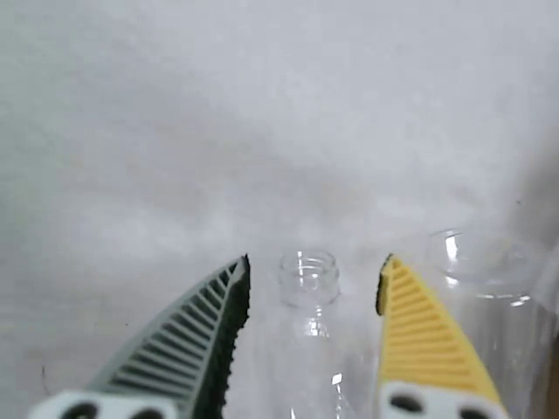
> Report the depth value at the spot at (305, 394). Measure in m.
0.183 m
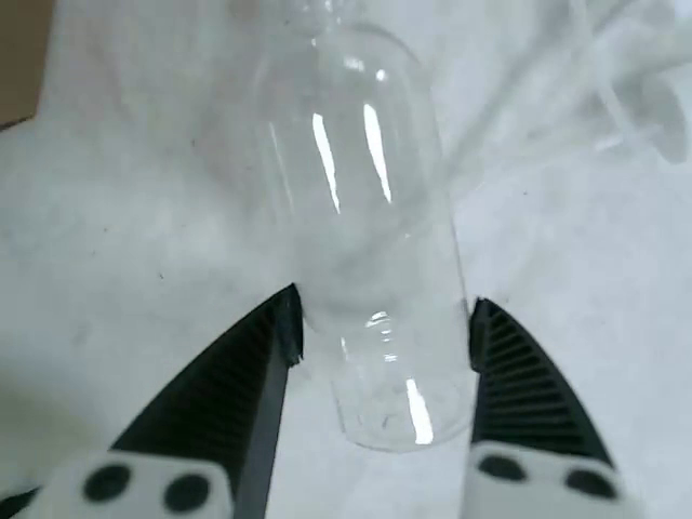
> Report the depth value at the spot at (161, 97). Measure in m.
0.137 m
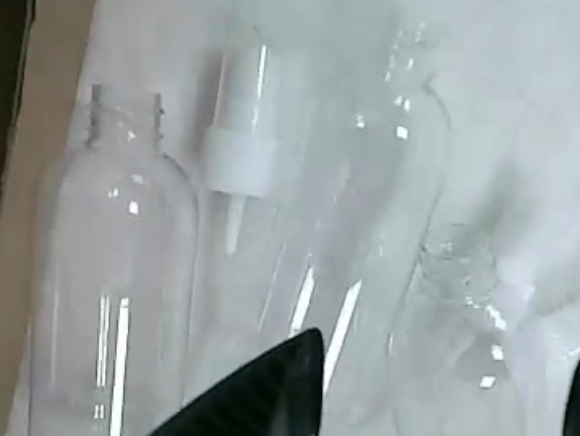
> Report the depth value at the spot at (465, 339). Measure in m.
0.221 m
